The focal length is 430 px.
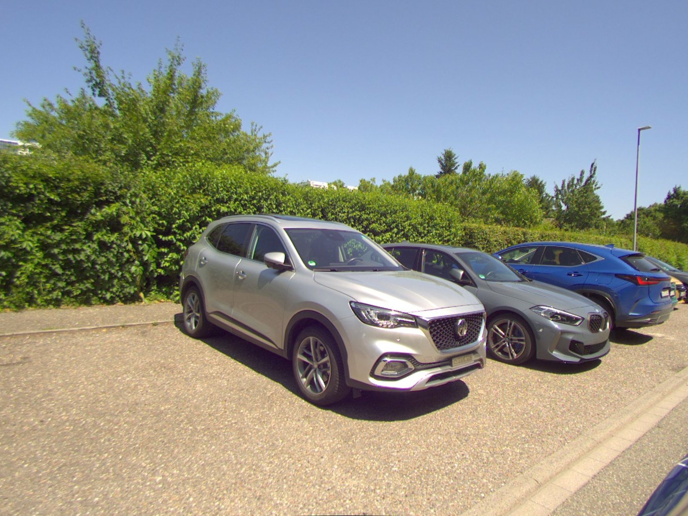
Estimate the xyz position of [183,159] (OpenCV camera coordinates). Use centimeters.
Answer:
(-308, -182, 823)

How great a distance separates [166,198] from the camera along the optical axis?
786 centimetres

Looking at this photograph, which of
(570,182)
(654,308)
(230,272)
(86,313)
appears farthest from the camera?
(570,182)

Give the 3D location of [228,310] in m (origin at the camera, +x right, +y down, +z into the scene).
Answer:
(-1.36, 0.59, 5.04)

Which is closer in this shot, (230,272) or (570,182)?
(230,272)

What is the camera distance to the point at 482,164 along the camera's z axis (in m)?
16.9

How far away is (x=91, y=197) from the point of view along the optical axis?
713cm

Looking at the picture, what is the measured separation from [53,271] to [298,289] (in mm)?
5010

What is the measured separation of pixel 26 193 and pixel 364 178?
41.5m

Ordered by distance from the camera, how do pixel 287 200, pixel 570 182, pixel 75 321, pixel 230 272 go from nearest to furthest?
pixel 230 272 < pixel 75 321 < pixel 287 200 < pixel 570 182

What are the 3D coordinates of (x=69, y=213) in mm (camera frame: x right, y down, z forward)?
(-4446, -697, 6968)

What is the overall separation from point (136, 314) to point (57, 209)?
209 centimetres

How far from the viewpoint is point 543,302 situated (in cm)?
533

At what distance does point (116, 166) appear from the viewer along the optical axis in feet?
28.7

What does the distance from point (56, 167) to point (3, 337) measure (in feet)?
9.98

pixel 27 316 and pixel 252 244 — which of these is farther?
pixel 27 316

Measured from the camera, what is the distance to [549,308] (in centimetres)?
525

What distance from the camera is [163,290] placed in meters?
8.18

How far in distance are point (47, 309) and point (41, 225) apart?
127 cm

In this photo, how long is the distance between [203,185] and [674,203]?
86966mm

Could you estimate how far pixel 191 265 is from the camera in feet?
19.2

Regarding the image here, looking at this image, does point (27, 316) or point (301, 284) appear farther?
point (27, 316)

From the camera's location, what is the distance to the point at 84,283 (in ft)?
23.2
